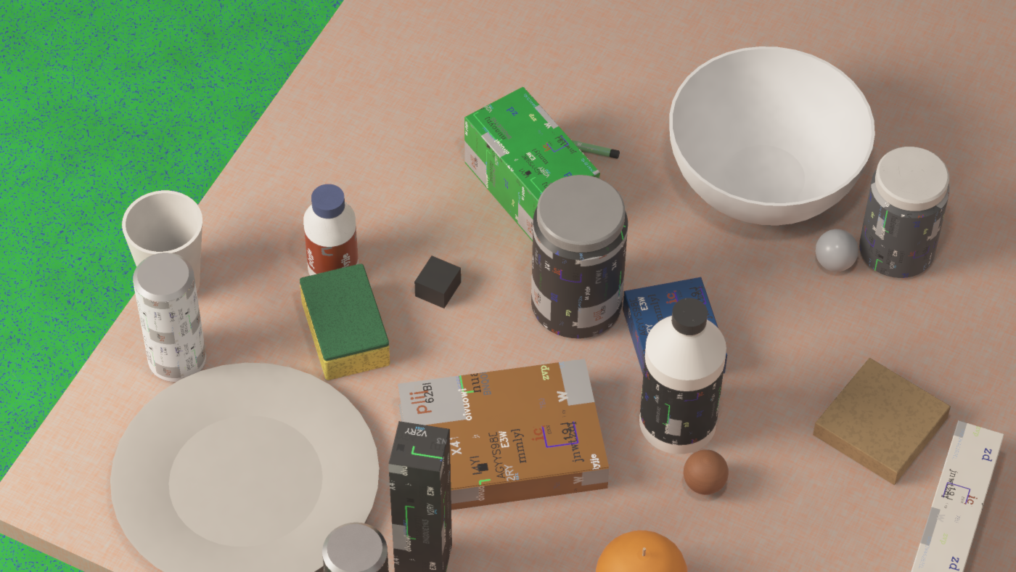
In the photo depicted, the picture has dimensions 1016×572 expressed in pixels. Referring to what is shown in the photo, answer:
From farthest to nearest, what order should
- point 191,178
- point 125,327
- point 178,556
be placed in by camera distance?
1. point 191,178
2. point 125,327
3. point 178,556

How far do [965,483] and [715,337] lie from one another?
0.836ft

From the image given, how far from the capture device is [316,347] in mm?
2398

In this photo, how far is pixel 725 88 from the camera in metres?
2.536

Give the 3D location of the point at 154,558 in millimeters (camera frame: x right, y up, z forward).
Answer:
(-304, -235, 2264)

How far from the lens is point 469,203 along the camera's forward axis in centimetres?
250.9

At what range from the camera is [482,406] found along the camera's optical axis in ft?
7.655

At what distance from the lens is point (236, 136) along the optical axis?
3494 millimetres

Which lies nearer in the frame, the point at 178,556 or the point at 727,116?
the point at 178,556

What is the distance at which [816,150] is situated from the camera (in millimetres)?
2535

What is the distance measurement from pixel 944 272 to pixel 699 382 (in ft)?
1.104

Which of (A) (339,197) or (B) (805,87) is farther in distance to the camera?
(B) (805,87)

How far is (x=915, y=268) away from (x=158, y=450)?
717 mm

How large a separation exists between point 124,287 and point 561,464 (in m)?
1.189

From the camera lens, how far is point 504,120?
2.478 m

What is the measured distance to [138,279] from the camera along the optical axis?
2289 millimetres

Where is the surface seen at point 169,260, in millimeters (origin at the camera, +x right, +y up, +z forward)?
(-296, 23, 2301)
